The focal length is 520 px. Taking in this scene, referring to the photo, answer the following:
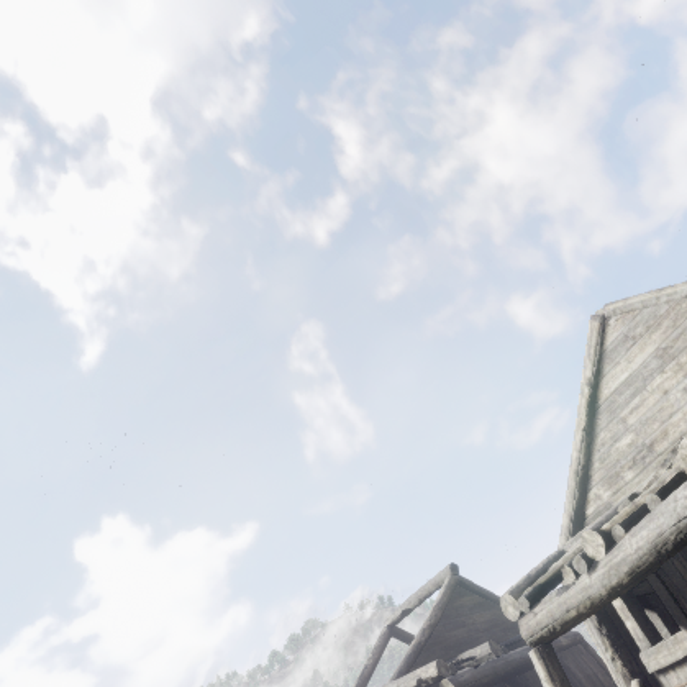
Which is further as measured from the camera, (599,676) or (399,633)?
(399,633)

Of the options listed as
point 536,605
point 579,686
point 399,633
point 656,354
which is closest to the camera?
point 536,605

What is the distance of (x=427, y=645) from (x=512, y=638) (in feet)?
9.06

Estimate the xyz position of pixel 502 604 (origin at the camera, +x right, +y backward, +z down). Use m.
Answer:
(2.91, -9.89, 4.80)

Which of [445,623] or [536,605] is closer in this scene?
[536,605]

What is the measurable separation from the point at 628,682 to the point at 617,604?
1263 millimetres

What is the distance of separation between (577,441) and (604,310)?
2.84 metres

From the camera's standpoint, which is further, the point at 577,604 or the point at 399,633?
the point at 399,633

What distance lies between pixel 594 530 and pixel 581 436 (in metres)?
3.13

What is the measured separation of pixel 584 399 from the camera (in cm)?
1130

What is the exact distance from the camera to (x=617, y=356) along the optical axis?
10.9 metres

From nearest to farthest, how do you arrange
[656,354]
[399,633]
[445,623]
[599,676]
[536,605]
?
[536,605] → [656,354] → [445,623] → [599,676] → [399,633]

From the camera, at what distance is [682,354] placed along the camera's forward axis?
985 cm

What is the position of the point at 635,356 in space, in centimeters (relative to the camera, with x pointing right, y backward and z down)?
(576, -1056, 25)

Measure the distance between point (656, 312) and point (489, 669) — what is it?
10.4 metres

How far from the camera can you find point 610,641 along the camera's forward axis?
10.1 metres

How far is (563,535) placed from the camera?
38.1 ft

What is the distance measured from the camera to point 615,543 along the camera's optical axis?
842 centimetres

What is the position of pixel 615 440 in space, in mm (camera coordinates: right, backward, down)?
(5514, -10874, 1959)

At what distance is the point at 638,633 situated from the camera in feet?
32.6

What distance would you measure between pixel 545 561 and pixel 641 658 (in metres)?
2.13

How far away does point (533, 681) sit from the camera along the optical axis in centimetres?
1766

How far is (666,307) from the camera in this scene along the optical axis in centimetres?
1009
